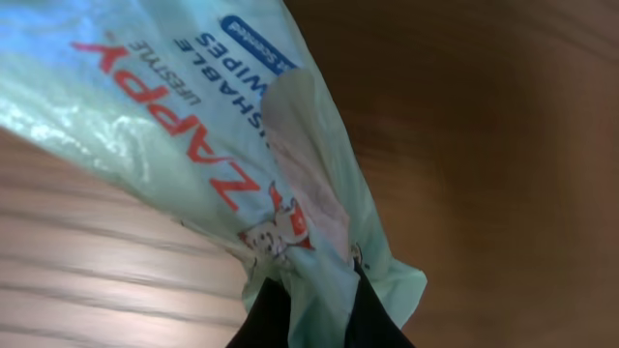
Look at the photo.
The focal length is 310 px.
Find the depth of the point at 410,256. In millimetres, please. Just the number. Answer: 161
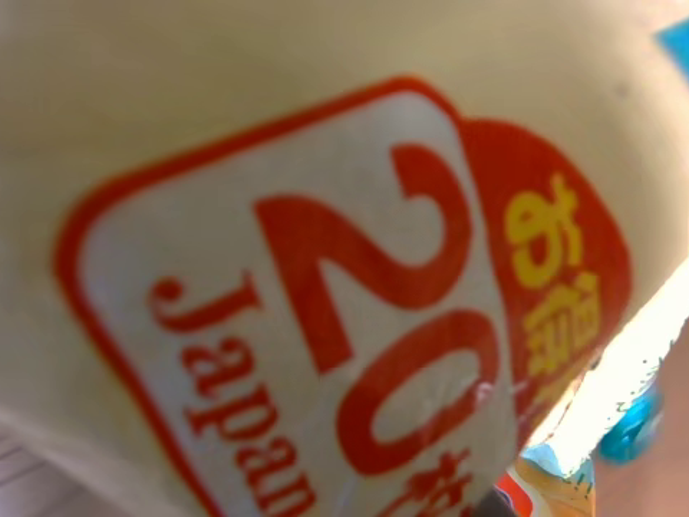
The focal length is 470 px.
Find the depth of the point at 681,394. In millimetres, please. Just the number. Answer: 458
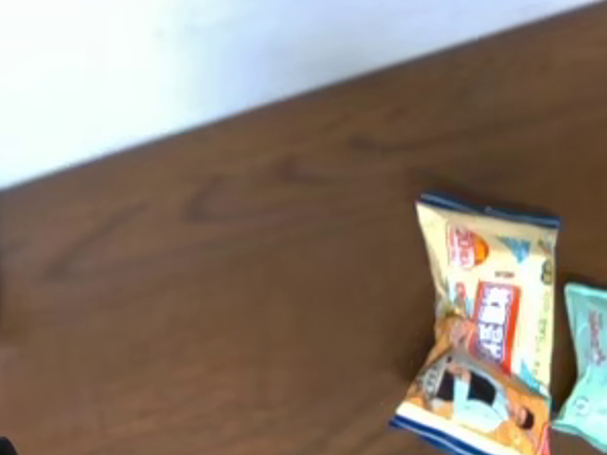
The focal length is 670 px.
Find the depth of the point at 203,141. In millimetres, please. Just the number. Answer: 654
